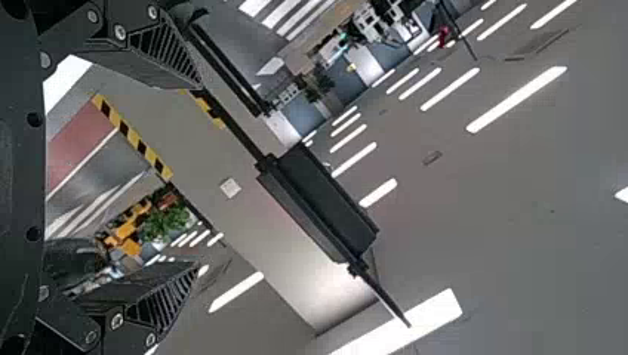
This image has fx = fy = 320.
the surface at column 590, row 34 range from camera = 3.90 m
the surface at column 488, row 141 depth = 3.53 m
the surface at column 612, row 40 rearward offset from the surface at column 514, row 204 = 0.95 m
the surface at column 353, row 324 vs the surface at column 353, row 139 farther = the surface at column 353, row 139
